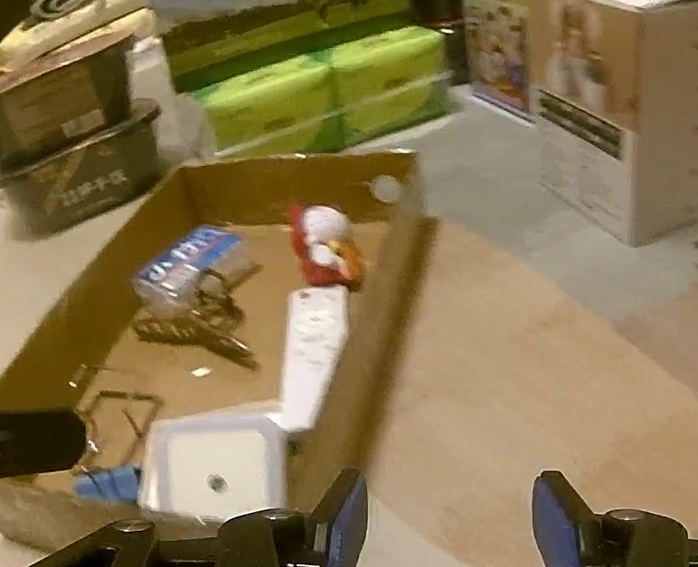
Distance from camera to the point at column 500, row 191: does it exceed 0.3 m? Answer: yes
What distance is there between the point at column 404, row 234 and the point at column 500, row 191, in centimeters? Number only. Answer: 14.2
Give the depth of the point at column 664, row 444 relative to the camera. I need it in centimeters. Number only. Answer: 30.9
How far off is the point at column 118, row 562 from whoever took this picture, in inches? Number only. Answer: 3.1
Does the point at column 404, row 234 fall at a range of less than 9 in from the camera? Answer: no
